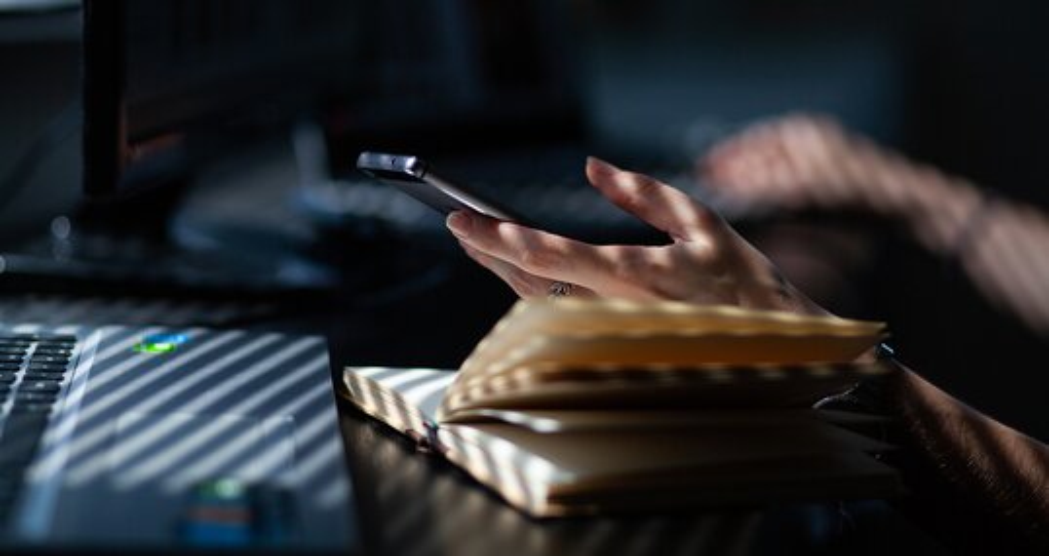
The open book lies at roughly 37.6 inches from the camera.
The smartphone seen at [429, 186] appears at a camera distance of 41.6 inches.
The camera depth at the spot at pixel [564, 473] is 36.3 inches.
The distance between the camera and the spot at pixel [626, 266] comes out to 40.7 inches.
